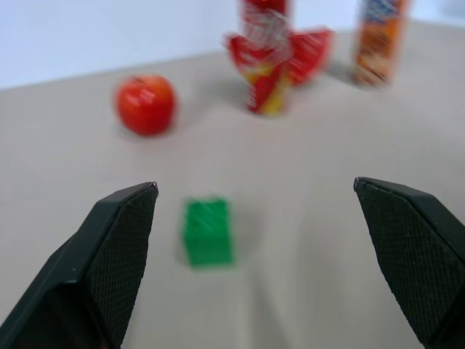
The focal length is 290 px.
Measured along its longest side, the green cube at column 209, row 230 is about 4.9 cm.
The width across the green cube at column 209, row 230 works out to 3.2 cm.
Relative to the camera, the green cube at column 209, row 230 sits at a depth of 18.4 cm.
